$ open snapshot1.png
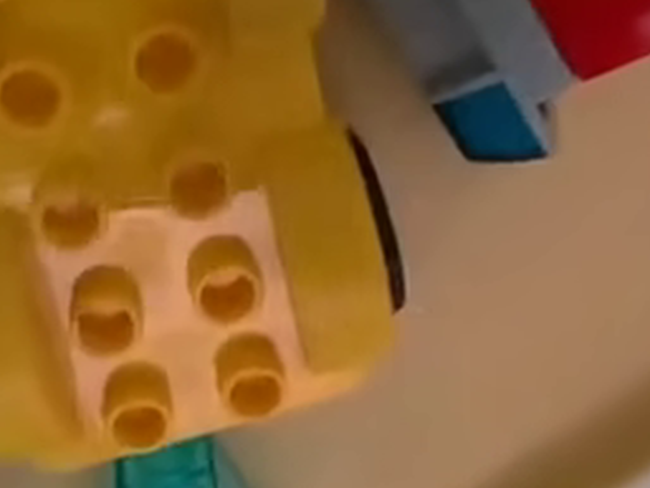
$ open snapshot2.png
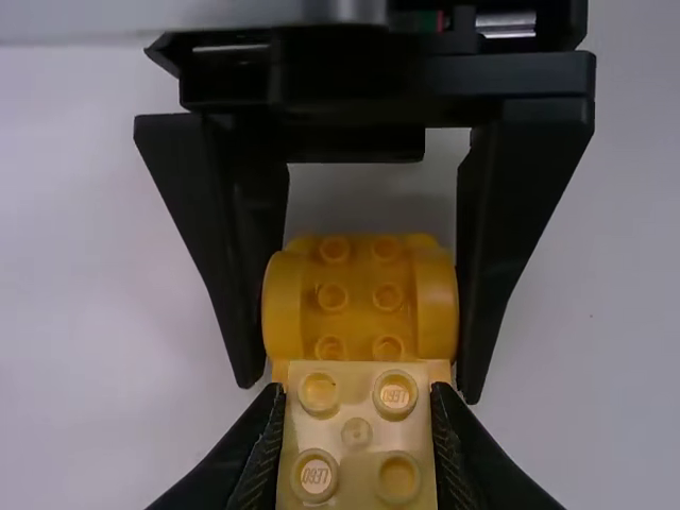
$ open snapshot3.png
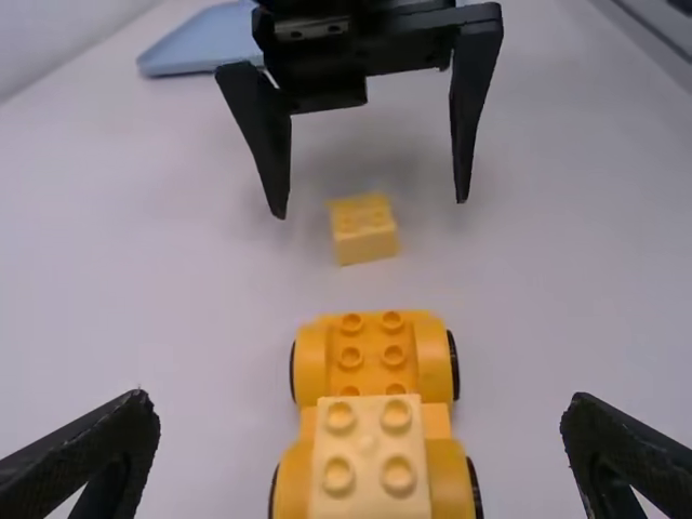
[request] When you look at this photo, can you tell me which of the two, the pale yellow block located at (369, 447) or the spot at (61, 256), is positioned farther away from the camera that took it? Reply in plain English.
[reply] Comparing the spot at (61, 256) and the pale yellow block located at (369, 447), the more distant object is the spot at (61, 256).
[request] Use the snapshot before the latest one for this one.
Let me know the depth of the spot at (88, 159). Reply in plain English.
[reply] Seen from the camera, the spot at (88, 159) lies at a depth of 19.4 cm.
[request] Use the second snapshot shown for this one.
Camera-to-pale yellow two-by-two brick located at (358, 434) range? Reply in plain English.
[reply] The distance between the camera and the pale yellow two-by-two brick located at (358, 434) comes out to 9.0 cm.
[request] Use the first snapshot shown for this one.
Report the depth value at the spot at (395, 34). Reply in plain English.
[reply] The spot at (395, 34) is at a depth of 13.4 cm.
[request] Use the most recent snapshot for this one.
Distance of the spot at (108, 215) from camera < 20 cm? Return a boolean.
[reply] false
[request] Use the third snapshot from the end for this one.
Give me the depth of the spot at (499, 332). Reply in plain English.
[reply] The camera is separated from the spot at (499, 332) by 16.9 cm.
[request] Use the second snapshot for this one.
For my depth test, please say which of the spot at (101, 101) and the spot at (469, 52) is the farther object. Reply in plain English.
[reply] For the spot at (101, 101) versus the spot at (469, 52), the deeper object is the spot at (101, 101).
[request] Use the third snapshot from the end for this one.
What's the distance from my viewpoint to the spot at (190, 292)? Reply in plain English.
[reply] From where the picture was taken, the spot at (190, 292) is about 12.8 cm away.
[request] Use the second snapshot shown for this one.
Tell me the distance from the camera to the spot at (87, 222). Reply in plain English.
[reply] The distance between the lens and the spot at (87, 222) is 17.6 cm.
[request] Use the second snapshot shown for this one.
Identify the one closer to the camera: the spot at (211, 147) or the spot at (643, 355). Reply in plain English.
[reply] The spot at (211, 147) and the spot at (643, 355) differ in depth, and the closer of them is the spot at (211, 147).
